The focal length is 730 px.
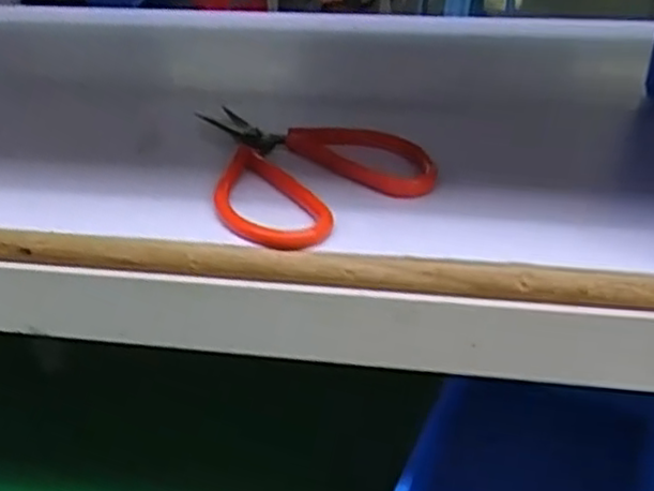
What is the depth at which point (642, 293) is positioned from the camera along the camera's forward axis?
277mm

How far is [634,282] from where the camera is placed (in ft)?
0.906

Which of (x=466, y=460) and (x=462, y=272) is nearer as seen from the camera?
(x=462, y=272)

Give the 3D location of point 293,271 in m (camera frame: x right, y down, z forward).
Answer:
(-0.013, 0.010, 0.289)

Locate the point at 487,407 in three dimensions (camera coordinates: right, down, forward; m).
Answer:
(0.110, 0.111, 0.509)

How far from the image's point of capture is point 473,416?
50.9 centimetres

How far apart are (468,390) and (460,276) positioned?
9.79 inches

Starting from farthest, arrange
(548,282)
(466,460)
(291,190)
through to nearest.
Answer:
1. (466,460)
2. (291,190)
3. (548,282)

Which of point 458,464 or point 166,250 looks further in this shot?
point 458,464

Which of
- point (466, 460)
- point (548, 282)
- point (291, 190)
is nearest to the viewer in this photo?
point (548, 282)

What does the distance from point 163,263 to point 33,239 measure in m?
0.056

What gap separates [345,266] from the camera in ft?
0.939

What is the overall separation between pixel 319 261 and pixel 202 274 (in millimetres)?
48

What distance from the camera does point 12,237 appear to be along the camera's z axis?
29.5 centimetres

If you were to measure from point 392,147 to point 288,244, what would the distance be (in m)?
0.081

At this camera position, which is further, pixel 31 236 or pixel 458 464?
pixel 458 464

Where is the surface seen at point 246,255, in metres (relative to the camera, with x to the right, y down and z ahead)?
(-0.032, 0.004, 0.289)

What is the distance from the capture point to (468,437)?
1.660 feet

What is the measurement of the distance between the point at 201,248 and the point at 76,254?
54mm

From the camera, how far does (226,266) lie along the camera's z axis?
0.955ft

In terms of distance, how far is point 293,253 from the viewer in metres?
0.288

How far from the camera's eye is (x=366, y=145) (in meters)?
0.348
